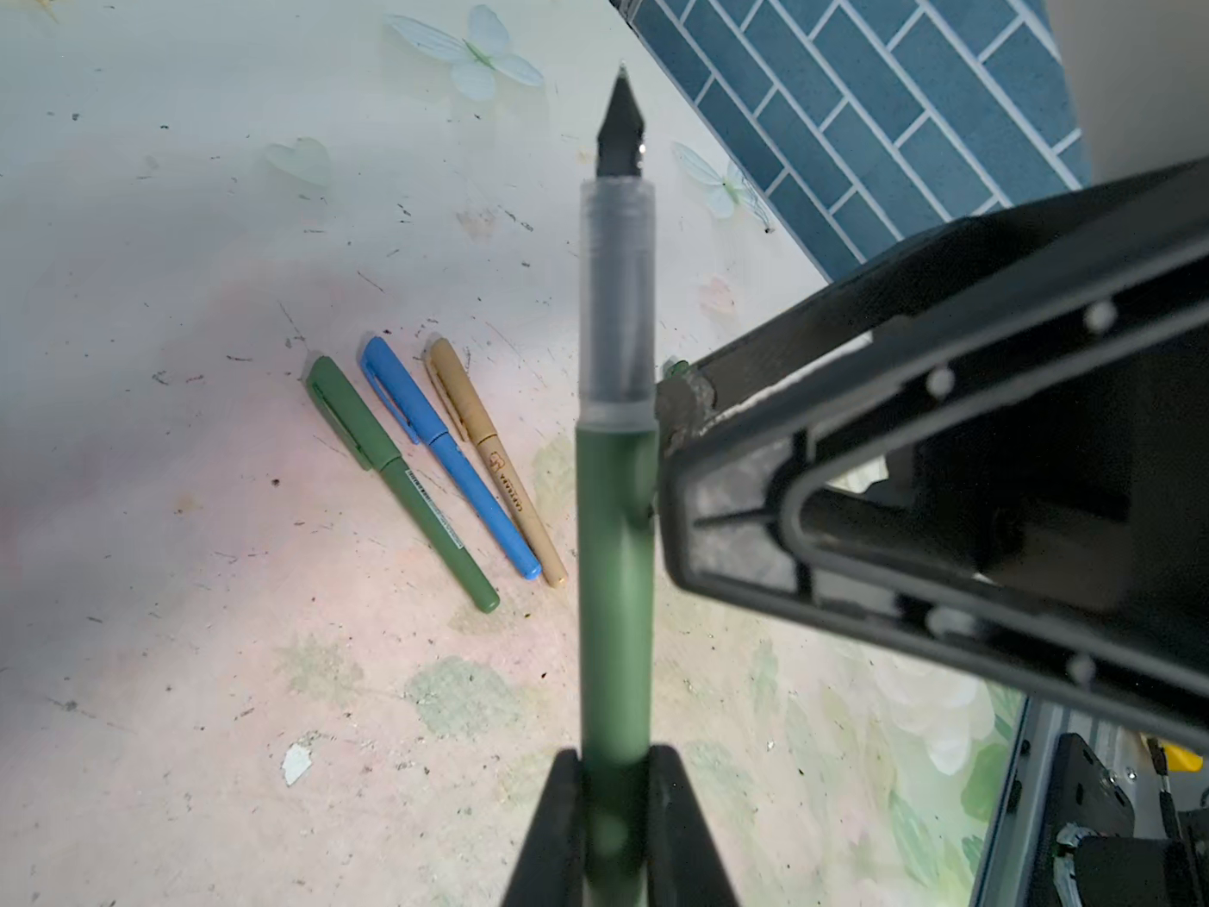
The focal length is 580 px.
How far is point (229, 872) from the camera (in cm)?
19.4
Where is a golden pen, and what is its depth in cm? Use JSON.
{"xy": [447, 377], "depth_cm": 30.1}
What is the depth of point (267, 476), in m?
0.249
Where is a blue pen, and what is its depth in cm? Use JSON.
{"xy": [389, 380], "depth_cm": 28.4}
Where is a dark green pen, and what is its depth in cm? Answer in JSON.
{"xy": [333, 391], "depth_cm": 26.9}
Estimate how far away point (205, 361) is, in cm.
25.5
